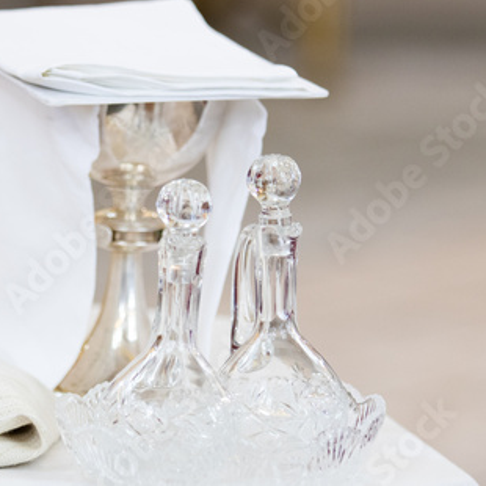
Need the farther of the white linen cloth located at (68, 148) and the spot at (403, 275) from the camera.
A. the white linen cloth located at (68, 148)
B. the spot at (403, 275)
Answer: B
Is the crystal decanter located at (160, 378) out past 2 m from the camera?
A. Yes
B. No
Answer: B
